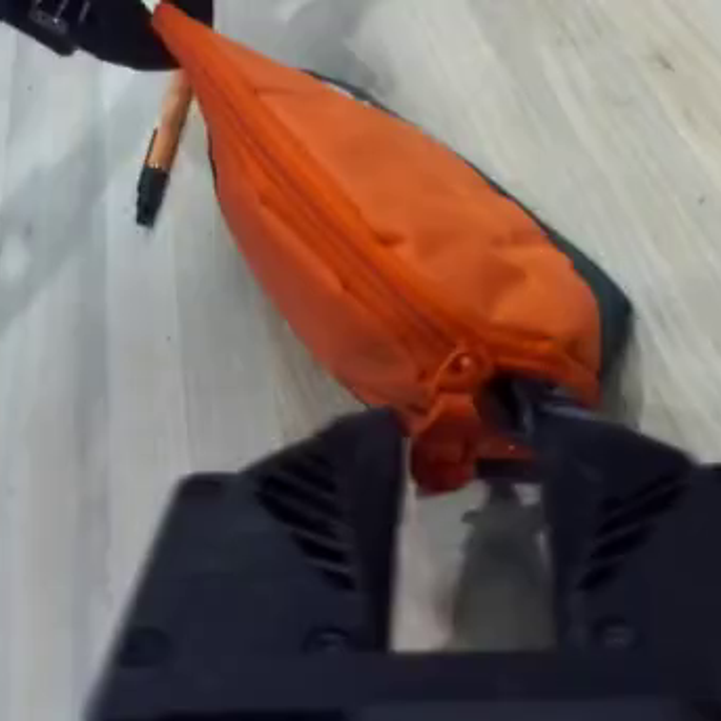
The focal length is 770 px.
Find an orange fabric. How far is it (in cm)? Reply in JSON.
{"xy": [425, 291], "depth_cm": 18.9}
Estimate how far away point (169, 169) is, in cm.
41.1
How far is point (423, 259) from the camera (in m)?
0.192
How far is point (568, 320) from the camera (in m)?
0.217
